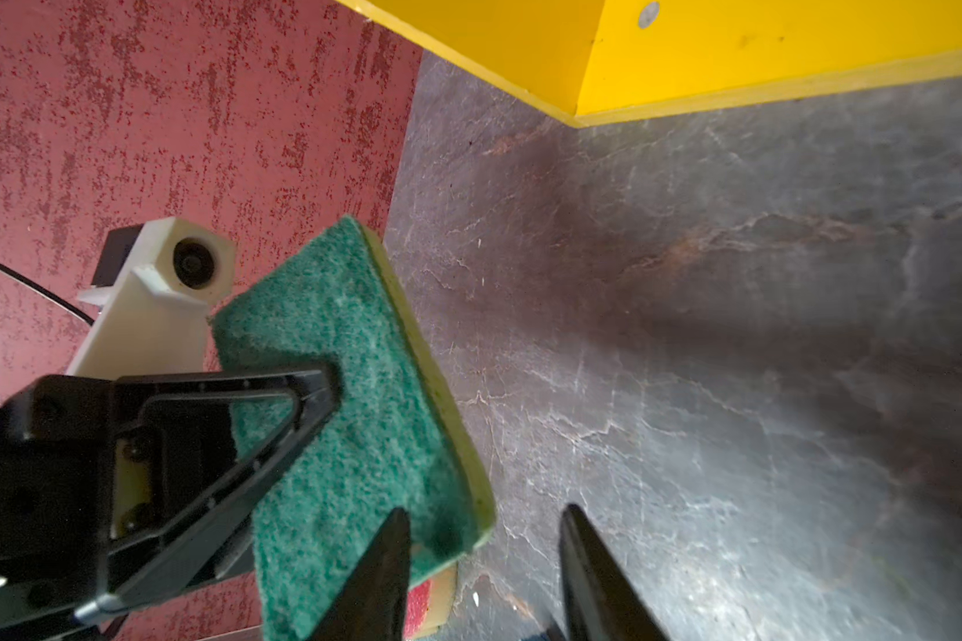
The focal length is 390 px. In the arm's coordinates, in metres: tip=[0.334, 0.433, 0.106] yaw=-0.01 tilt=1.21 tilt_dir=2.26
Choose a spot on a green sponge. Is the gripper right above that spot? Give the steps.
Green sponge: at (391, 452)
Where the gripper would land: (493, 524)
Offset right in the image: about -0.024 m
Offset up in the image: about 0.016 m
Image right, in the arm's axes = (cos(yaw), sin(yaw)) = (cos(-0.01), sin(-0.01)) = (1.000, -0.010)
Image up, in the arm's axes = (-sin(yaw), cos(yaw)) = (0.010, 1.000)
Move = offset right * image right + offset up * image up = -0.024 * (1.000, -0.010) + 0.016 * (0.010, 1.000) = (-0.024, 0.016) m
Target = tip + move = (0.334, 0.433) + (-0.024, 0.016) = (0.310, 0.449) m
Distance to move = sqrt((-0.024)^2 + 0.016^2) = 0.029 m
Lined up (within 0.02 m)? 0.029 >= 0.02, so no
